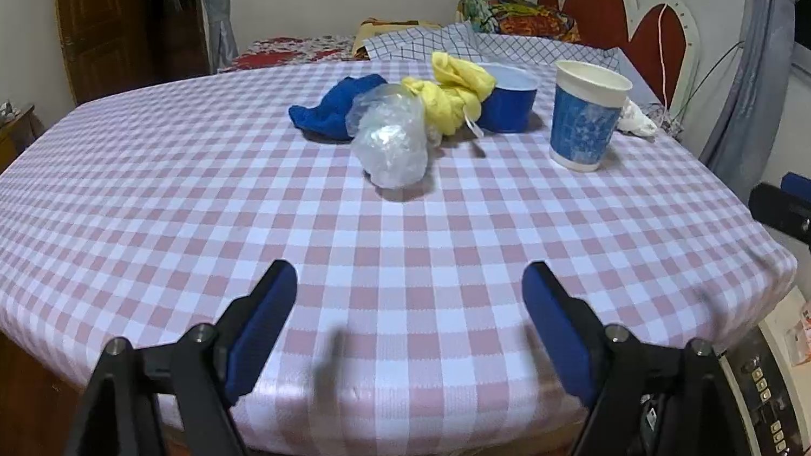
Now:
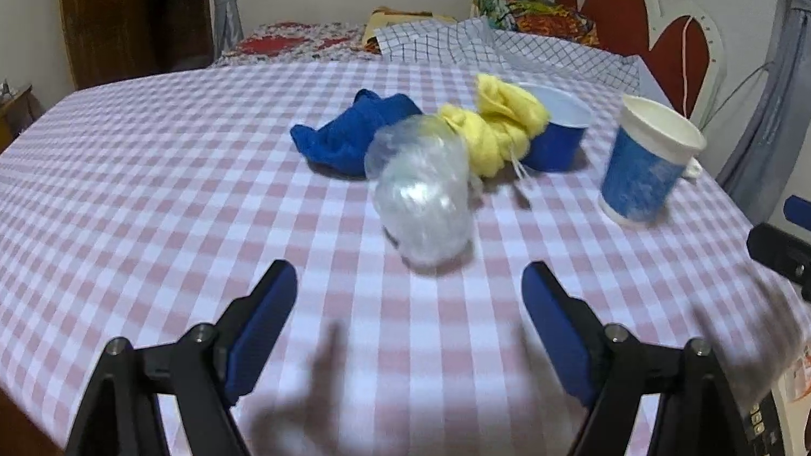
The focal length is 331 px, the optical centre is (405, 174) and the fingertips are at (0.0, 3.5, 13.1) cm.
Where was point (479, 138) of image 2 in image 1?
[435, 100]
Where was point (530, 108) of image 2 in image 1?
[477, 75]
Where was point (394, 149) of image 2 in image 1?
[366, 106]
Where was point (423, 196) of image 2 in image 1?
[387, 135]
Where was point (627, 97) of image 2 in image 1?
[564, 62]
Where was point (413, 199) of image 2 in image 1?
[380, 138]
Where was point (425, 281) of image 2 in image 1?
[393, 205]
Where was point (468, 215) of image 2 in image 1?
[427, 154]
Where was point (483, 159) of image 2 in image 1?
[439, 116]
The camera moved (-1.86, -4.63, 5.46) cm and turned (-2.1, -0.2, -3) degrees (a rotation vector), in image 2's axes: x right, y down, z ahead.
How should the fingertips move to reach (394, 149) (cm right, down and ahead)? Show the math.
In image 1: (366, 106)
Lens distortion: small
With the camera's turn undone = (366, 106) rotated by (2.1, 0.2, 3) degrees = (371, 91)
Disparity in y = 91 - 149 = -58 px
Pixels from centre = 91 - 174 = -83 px
Depth = (focal length × move down - pixels from centre × move ahead) / disparity = (331 × (-4.63) - (-83) × 5.46) / (-58) = (-1532.53 - (-453.18)) / (-58) = -1079.35 / (-58) = 18.6 cm
Right of the camera = (x - centre x) × depth / focal length = (394 - 405) × 18.6 / 331 = -0.6 cm
Down from the camera = (y - centre y) × depth / focal length = (149 - 174) × 18.6 / 331 = -1.4 cm
From the fingertips = (right, down, depth) - fingertips = (-0.6, -1.4, 18.6) - (0.0, 3.5, 13.1) = (-0.6, -4.9, 5.5) cm
If I closed now, would that point be between the fingertips? no
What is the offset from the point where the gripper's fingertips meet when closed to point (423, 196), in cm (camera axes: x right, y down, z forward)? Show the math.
In image 1: (387, 135)
Lens distortion: small
With the camera's turn undone = (387, 135) rotated by (2.1, 0.2, 3) degrees = (390, 122)
Disparity in y = 122 - 196 = -74 px
Pixels from centre = 122 - 174 = -52 px
Depth = (focal length × move down - pixels from centre × move ahead) / disparity = (331 × (-4.63) - (-52) × 5.46) / (-74) = (-1532.53 - (-283.92)) / (-74) = -1248.61 / (-74) = 16.9 cm
Right of the camera = (x - centre x) × depth / focal length = (423 - 405) × 16.9 / 331 = 0.9 cm
Down from the camera = (y - centre y) × depth / focal length = (196 - 174) × 16.9 / 331 = 1.1 cm
From the fingertips = (right, down, depth) - fingertips = (0.9, 1.1, 16.9) - (0.0, 3.5, 13.1) = (0.9, -2.4, 3.8) cm
If I closed now, would that point be between the fingertips? no
